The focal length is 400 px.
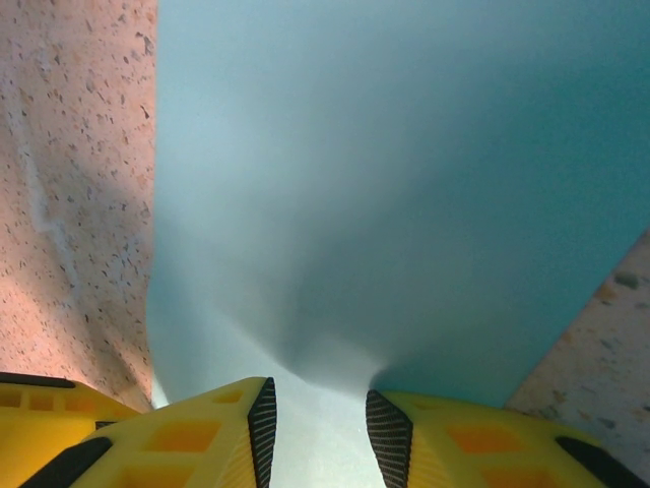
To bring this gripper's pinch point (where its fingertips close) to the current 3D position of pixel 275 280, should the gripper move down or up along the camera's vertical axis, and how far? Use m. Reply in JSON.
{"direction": "up", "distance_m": 0.027}

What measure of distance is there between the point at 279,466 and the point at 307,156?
99 mm

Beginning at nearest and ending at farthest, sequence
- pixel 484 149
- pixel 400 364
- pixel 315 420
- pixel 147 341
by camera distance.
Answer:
pixel 484 149
pixel 400 364
pixel 315 420
pixel 147 341

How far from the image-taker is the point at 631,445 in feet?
0.208

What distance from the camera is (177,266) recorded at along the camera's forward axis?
0.366ft

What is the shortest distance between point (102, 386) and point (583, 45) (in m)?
0.207

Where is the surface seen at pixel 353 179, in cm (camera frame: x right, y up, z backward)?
(0.5, 1.2, -7.2)

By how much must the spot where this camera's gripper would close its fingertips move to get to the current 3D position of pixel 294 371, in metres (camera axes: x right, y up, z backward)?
(-0.010, 0.003, -0.009)

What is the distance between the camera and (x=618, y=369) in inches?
2.37

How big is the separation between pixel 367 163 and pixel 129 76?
0.209 feet

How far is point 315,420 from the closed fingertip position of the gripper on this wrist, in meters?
0.017

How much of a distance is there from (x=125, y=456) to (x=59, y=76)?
10.2 cm

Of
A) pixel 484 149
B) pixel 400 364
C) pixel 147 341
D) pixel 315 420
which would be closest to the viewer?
pixel 484 149

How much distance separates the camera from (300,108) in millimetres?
72

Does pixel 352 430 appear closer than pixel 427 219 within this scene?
No

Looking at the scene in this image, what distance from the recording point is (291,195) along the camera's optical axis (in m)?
0.081

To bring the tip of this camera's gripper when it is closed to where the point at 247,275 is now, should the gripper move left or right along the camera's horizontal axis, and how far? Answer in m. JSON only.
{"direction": "left", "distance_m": 0.021}

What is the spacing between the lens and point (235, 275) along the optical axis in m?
0.100

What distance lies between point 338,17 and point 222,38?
2.5cm

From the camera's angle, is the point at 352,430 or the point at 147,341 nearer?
the point at 352,430

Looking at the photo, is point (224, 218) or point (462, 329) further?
point (224, 218)

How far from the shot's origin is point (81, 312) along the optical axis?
0.160m

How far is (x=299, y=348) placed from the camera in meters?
0.097

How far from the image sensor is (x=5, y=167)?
147 millimetres

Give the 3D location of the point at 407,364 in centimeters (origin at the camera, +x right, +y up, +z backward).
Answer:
(1.7, -2.4, -8.1)

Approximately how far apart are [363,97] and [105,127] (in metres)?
0.077

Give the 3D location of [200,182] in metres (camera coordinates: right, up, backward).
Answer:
(-0.030, 0.015, -0.094)
